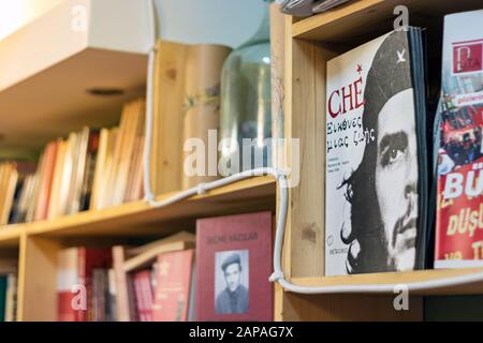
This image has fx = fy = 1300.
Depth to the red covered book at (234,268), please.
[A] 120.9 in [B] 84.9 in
B
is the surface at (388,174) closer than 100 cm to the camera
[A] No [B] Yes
A
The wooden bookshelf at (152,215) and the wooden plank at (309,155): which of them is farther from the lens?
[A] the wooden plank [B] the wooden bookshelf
B
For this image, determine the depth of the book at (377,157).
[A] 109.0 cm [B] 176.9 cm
B
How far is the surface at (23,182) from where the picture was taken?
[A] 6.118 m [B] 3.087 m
B
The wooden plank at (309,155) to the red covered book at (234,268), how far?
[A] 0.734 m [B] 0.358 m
B
